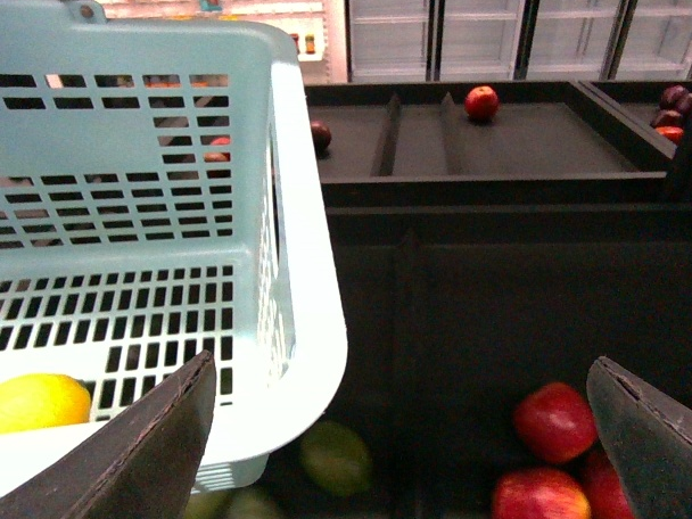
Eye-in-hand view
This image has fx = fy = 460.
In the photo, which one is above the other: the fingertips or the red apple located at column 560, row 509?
In the photo, the fingertips are above the red apple located at column 560, row 509.

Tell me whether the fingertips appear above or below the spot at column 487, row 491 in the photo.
In the photo, the fingertips are above the spot at column 487, row 491.

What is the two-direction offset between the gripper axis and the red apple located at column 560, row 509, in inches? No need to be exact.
Shift 6 inches right and 12 inches down.

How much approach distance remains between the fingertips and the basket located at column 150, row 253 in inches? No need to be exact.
Around 11 inches to go.

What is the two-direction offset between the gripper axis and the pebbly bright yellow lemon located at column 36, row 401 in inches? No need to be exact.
8 inches left and 5 inches down.

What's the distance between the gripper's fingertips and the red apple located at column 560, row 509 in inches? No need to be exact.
Something like 15 inches.

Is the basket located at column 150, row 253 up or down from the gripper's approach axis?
Go down.

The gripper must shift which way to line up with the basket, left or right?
Going by the photo, left.

